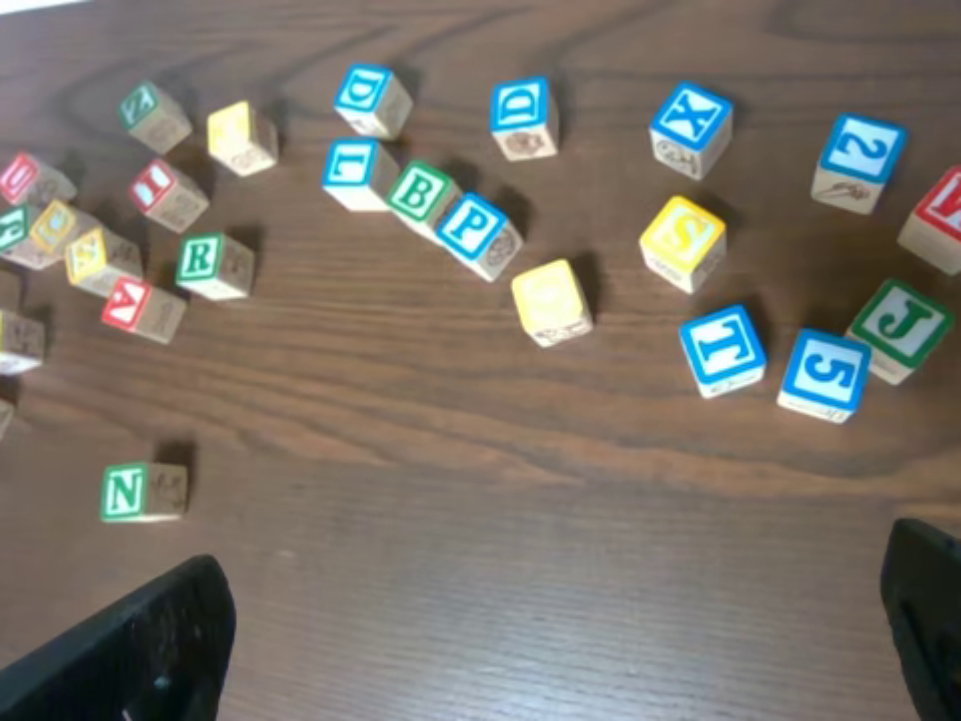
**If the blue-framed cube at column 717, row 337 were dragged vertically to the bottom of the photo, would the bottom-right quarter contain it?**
yes

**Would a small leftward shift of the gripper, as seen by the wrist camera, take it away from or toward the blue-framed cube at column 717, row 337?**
away from

